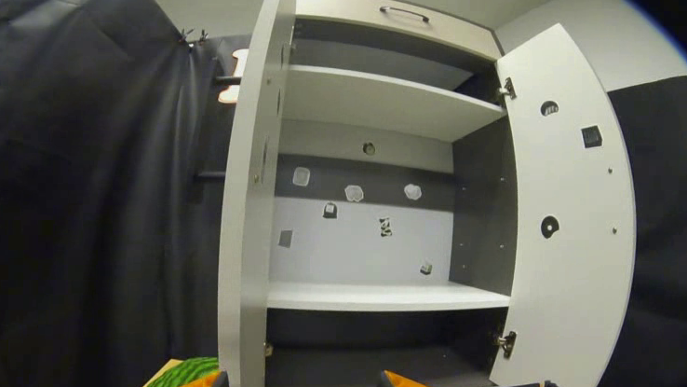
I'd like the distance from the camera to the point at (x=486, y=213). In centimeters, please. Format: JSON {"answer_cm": 61.5}
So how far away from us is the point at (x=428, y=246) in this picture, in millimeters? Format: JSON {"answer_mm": 722}
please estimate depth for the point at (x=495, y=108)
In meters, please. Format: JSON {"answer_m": 0.571}
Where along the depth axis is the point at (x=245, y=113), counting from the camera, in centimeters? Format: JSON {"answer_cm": 17.4}
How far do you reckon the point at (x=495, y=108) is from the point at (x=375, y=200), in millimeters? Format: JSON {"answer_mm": 384}
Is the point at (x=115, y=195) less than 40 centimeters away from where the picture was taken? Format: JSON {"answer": false}
